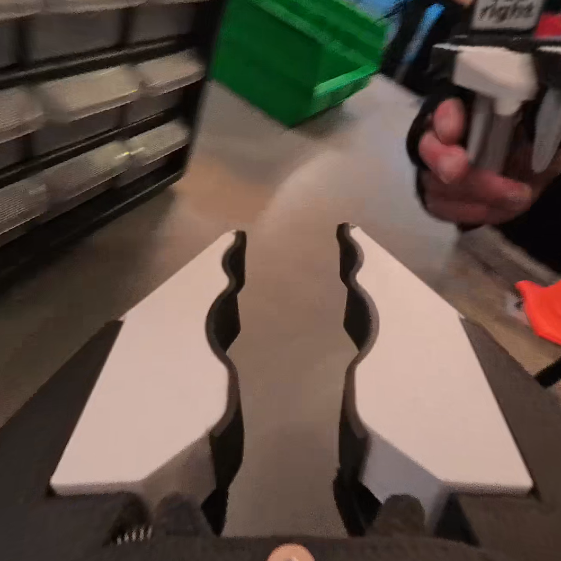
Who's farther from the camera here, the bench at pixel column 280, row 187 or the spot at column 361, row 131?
It's the spot at column 361, row 131.
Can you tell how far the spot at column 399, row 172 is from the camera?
Its depth is about 51.4 centimetres.
